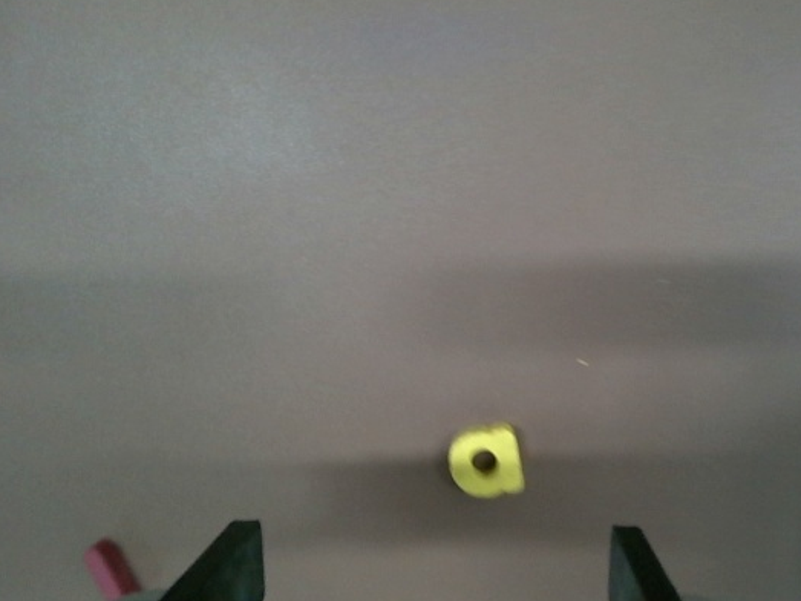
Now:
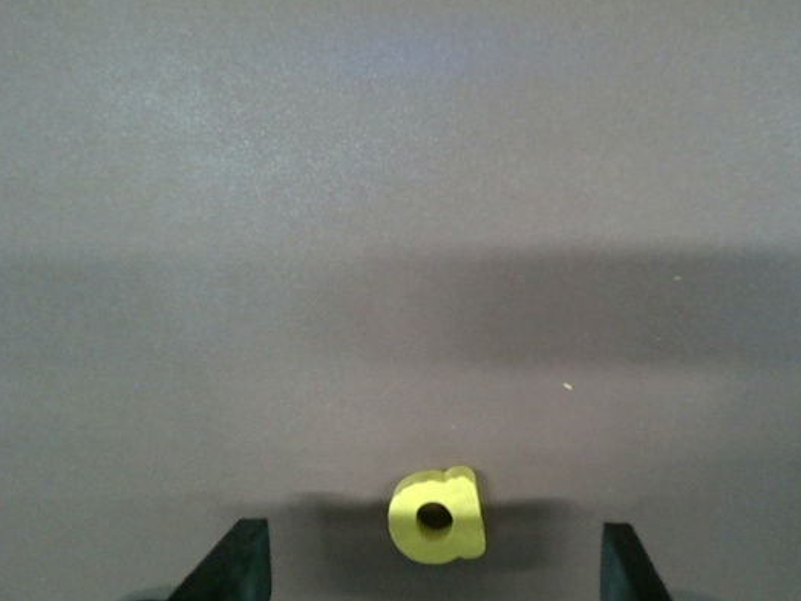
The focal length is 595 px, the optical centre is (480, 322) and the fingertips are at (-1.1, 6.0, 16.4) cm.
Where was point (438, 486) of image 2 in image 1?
[486, 437]
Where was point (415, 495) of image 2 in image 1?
[469, 444]
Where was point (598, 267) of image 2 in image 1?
[603, 272]
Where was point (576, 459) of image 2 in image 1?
[593, 417]
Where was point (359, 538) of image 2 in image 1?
[424, 478]
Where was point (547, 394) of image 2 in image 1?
[569, 369]
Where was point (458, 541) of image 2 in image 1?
[503, 480]
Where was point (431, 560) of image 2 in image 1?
[482, 494]
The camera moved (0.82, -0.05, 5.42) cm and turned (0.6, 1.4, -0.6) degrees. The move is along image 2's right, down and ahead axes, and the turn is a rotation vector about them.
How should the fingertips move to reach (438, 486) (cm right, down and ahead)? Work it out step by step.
In image 1: (486, 437)
Lens distortion: small
Corrected for the turn = (486, 437) rotated by (-0.6, -1.4, 0.6) degrees = (470, 443)
Disparity in y = 443 - 486 = -43 px
Pixels from centre = 443 - 322 = 121 px
Depth = (focal length * move down - pixels from centre * move ahead) / disparity = (595 * (-0.05) - 121 * 5.42) / (-43) = (-29.75 - 655.82) / (-43) = -685.57 / (-43) = 15.9 cm
Right of the camera = (x - centre x) * depth / focal length = (438 - 480) * 15.9 / 595 = -1.1 cm
Down from the camera = (y - centre y) * depth / focal length = (486 - 322) * 15.9 / 595 = 4.4 cm
From the fingertips = (right, down, depth) - fingertips = (-1.1, 4.4, 15.9) - (-1.1, 6.0, 16.4) = (0.0, -1.6, -0.5) cm
Is that point where the fingertips would close? maybe
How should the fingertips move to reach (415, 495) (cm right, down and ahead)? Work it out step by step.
In image 1: (469, 444)
Lens distortion: small
Corrected for the turn = (469, 444) rotated by (-0.6, -1.4, 0.6) degrees = (453, 450)
Disparity in y = 450 - 495 = -45 px
Pixels from centre = 450 - 322 = 128 px
Depth = (focal length * move down - pixels from centre * move ahead) / disparity = (595 * (-0.05) - 128 * 5.42) / (-45) = (-29.75 - 693.76) / (-45) = -723.51 / (-45) = 16.1 cm
Right of the camera = (x - centre x) * depth / focal length = (415 - 480) * 16.1 / 595 = -1.8 cm
Down from the camera = (y - centre y) * depth / focal length = (495 - 322) * 16.1 / 595 = 4.7 cm
From the fingertips = (right, down, depth) - fingertips = (-1.8, 4.7, 16.1) - (-1.1, 6.0, 16.4) = (-0.7, -1.3, -0.3) cm
Is that point where the fingertips would close? maybe
